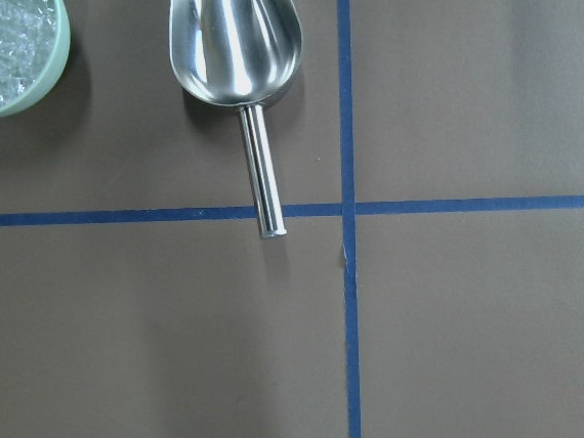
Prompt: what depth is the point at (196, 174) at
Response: 15.0 in

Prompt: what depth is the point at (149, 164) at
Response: 15.0 in

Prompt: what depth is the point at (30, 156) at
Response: 15.0 in

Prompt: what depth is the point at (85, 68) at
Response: 15.0 in

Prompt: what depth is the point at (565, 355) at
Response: 14.8 in

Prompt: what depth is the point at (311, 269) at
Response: 14.9 in

